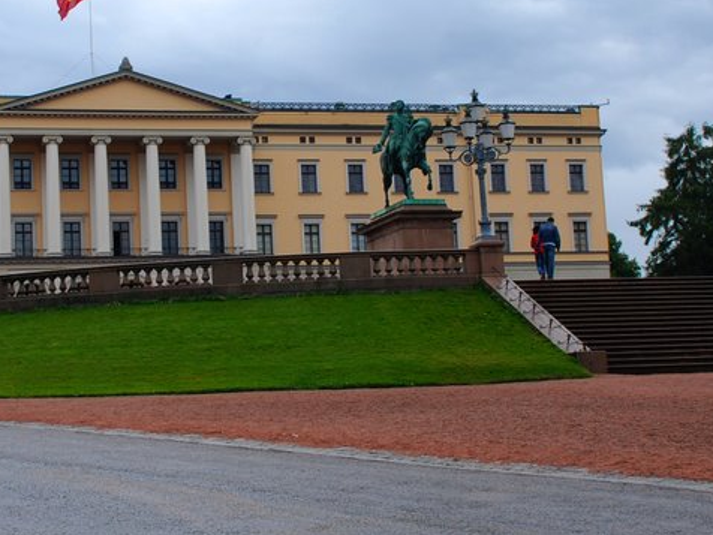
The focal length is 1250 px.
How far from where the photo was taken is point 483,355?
3091 centimetres

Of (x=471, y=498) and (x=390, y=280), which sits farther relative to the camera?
(x=390, y=280)

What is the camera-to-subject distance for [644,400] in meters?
21.6

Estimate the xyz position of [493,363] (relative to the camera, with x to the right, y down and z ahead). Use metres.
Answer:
(3.20, 2.24, 30.10)

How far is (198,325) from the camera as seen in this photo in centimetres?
3432

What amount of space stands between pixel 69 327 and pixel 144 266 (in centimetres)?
412

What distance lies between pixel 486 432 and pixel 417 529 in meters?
7.73

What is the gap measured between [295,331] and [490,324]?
5.35 m

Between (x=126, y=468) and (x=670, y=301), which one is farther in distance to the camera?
(x=670, y=301)

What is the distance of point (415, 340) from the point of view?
32.3 metres

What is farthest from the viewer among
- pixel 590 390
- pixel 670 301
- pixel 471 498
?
pixel 670 301

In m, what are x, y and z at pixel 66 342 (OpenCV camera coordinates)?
(-7.88, 2.05, 33.76)

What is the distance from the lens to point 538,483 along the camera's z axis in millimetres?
12487

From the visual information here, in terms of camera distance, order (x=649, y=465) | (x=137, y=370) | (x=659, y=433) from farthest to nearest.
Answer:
(x=137, y=370) > (x=659, y=433) > (x=649, y=465)

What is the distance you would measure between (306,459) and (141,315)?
73.8 feet

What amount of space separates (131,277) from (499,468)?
26.9 meters

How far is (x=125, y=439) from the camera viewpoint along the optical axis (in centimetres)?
1684

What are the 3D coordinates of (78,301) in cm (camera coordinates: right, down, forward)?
(-866, 109, 3866)

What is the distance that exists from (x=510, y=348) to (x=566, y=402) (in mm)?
10034

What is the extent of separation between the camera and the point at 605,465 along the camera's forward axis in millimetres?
13822

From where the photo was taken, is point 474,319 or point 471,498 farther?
point 474,319

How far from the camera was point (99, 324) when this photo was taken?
35727mm

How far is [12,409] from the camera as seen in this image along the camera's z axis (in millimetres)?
22775
